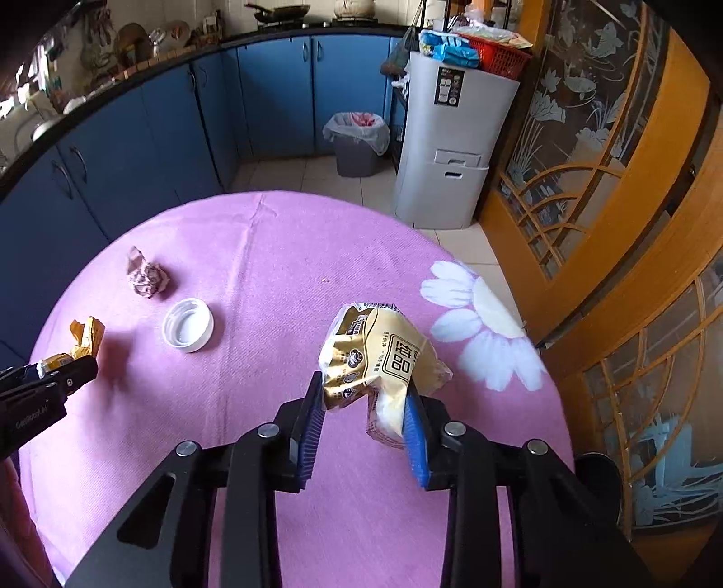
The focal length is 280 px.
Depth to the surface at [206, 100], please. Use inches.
That's 31 inches.
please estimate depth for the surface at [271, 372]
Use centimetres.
About 16 centimetres from the camera.
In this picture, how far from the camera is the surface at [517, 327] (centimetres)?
About 18 centimetres.
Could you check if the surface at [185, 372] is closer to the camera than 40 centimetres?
Yes
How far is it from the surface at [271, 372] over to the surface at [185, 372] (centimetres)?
6 centimetres or so.
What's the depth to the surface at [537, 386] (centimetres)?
It's roughly 16 centimetres from the lens.
